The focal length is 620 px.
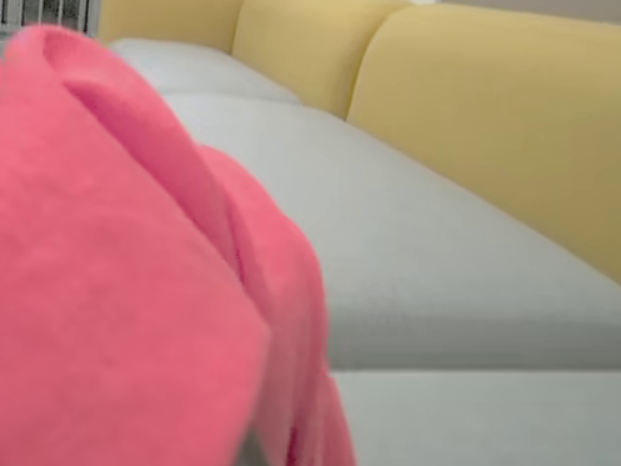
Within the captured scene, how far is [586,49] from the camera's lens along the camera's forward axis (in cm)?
118.2

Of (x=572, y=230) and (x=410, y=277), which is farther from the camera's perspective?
(x=572, y=230)

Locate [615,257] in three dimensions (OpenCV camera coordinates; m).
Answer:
(0.419, 0.028, 1.063)

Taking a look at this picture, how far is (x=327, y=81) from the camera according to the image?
195.5cm

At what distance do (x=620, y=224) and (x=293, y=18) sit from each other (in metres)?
1.48

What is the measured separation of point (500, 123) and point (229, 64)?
1.18m

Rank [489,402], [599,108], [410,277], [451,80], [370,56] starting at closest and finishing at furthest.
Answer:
[489,402] → [410,277] → [599,108] → [451,80] → [370,56]

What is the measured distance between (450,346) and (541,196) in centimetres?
50.4

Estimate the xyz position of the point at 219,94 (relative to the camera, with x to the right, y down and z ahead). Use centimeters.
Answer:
(-23.3, -36.9, 166.8)

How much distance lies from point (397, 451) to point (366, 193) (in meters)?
0.62

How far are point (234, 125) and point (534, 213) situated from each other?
0.58 metres

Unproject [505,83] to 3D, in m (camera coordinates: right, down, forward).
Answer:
(0.358, -0.288, 1.308)

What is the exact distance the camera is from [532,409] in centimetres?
63.2

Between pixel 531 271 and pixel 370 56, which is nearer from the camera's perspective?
pixel 531 271

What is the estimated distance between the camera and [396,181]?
1184 millimetres

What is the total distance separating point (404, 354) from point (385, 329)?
0.03 metres

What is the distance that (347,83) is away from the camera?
192.0cm

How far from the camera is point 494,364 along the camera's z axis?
82.0cm

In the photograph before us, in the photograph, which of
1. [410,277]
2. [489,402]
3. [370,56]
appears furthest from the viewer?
[370,56]

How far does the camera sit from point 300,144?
1297 mm

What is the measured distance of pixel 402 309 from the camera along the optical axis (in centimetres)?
78.7

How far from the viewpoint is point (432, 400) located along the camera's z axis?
0.60m
